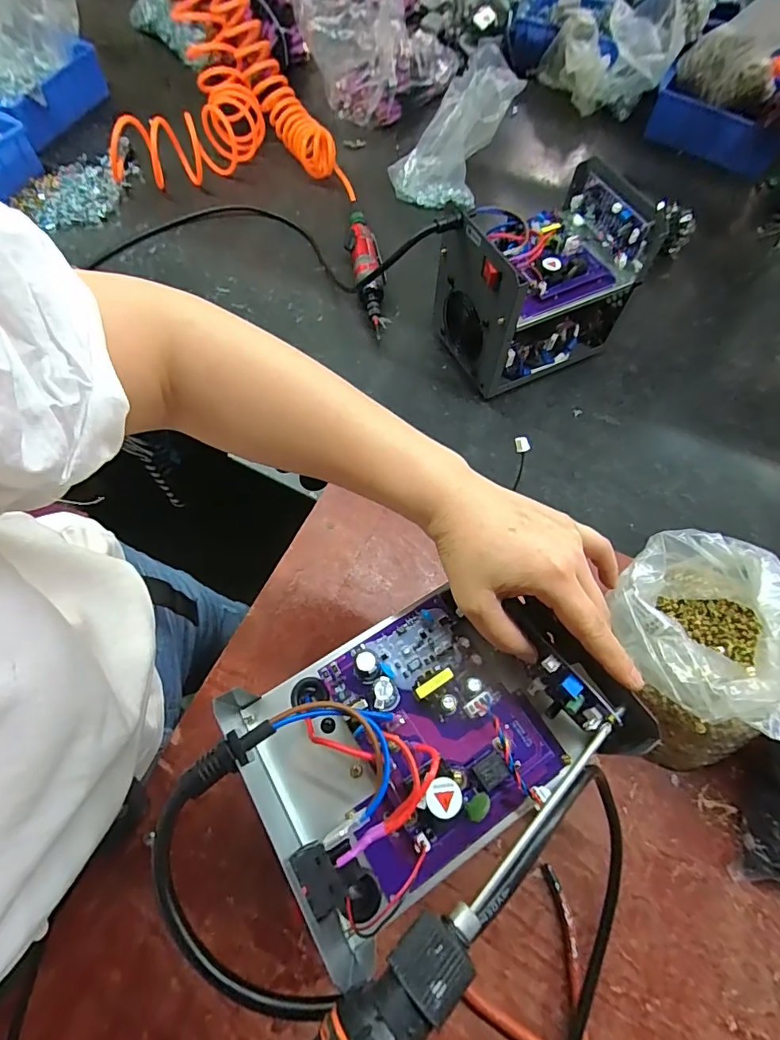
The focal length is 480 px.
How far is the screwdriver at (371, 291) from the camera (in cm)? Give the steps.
Edges: (351, 212), (380, 336)
Real size across the view ~ 19.8 cm
Size in the image = sqrt((380 - 351)**2 + (336 - 212)**2) = 127 px
Distance = focal length * real size / size in the image = 480 * 19.8 / 127 = 74.8 cm
